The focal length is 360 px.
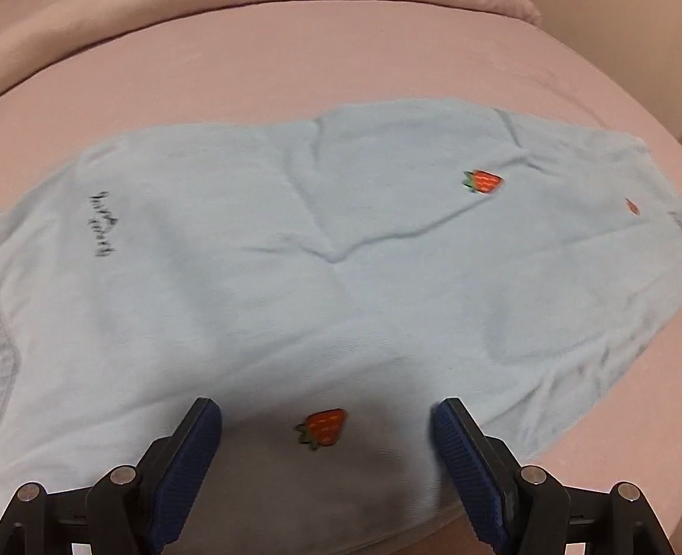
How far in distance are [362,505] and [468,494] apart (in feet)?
0.116

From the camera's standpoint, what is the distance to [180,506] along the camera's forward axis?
6.8 centimetres

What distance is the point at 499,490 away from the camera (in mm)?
64

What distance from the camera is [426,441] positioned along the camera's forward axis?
0.109m

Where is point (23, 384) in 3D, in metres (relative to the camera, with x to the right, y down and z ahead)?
(-0.122, 0.038, 0.093)

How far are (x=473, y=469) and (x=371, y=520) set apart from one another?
40 mm

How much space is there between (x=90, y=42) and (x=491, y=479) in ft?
1.591

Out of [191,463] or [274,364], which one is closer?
[191,463]

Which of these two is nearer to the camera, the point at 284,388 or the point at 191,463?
the point at 191,463

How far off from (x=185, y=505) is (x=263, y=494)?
29mm

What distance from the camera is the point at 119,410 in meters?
0.100

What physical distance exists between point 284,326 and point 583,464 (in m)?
0.138

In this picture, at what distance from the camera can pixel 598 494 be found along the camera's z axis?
0.196 ft

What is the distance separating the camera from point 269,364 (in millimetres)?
115

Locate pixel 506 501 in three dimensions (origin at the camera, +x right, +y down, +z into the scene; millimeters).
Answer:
(37, 47, 61)

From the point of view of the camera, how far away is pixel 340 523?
9.2 cm

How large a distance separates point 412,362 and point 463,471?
46 mm

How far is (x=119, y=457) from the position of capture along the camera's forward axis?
0.299 ft

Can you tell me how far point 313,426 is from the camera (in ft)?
0.351

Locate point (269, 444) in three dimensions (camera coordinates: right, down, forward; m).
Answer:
(-0.022, 0.052, 0.102)
